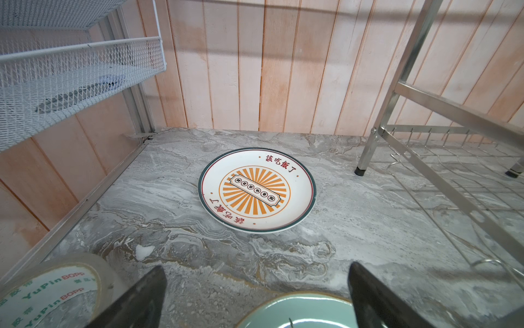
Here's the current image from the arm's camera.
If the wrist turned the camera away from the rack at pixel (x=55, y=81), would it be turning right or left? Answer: right
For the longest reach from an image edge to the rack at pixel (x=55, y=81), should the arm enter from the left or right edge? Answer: right
